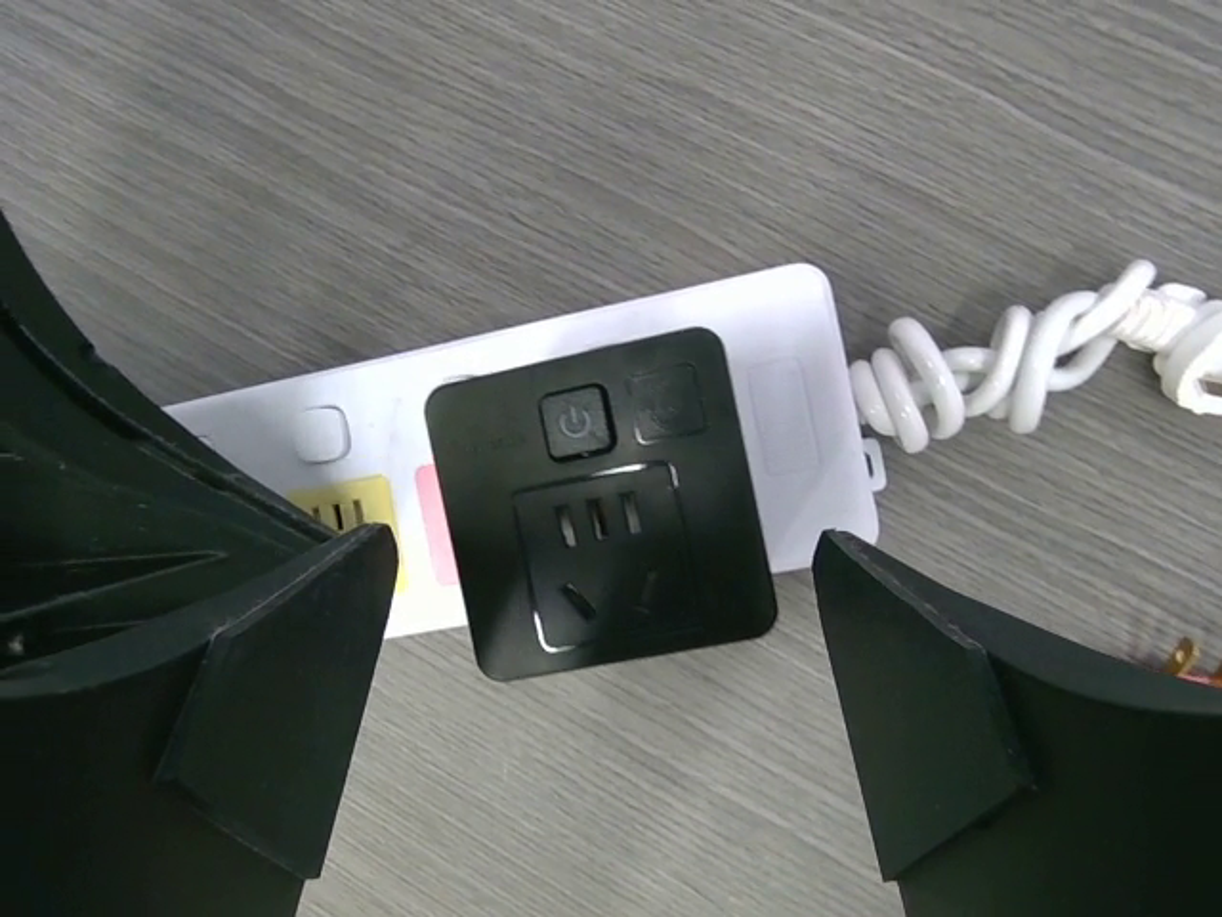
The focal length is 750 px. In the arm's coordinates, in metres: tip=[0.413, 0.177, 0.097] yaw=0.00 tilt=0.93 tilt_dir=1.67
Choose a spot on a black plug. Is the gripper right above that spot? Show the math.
Black plug: at (596, 501)
Where the gripper would land: (599, 547)
Gap right in the picture ≈ 0.001 m
Gap up in the picture ≈ 0.010 m
Picture right, in the arm's axes = (cos(yaw), sin(yaw)) = (cos(0.00), sin(0.00)) = (1.000, 0.000)
Picture up, in the arm's axes = (-sin(yaw), cos(yaw)) = (0.000, 1.000)
Move = gap right × picture right + gap up × picture up = 0.001 × (1.000, 0.000) + 0.010 × (0.000, 1.000) = (0.001, 0.010) m
Goal = tip + move = (0.413, 0.177) + (0.001, 0.010) = (0.414, 0.187) m
Length of the move = √(0.001² + 0.010²) = 0.010 m
Lined up (within 0.02 m)? 0.010 < 0.02, so yes
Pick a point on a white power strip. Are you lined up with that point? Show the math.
White power strip: at (764, 325)
Where the gripper would land: (599, 547)
Gap right in the picture ≈ 0.036 m
Gap up in the picture ≈ 0.055 m
Picture right, in the arm's axes = (cos(yaw), sin(yaw)) = (cos(0.00), sin(0.00)) = (1.000, 0.000)
Picture up, in the arm's axes = (-sin(yaw), cos(yaw)) = (0.000, 1.000)
Move = gap right × picture right + gap up × picture up = 0.036 × (1.000, 0.000) + 0.055 × (0.000, 1.000) = (0.036, 0.055) m
Goal = tip + move = (0.413, 0.177) + (0.036, 0.055) = (0.449, 0.232) m
Length of the move = √(0.036² + 0.055²) = 0.066 m
Lined up (within 0.02 m)? 0.066 ≥ 0.02, so no
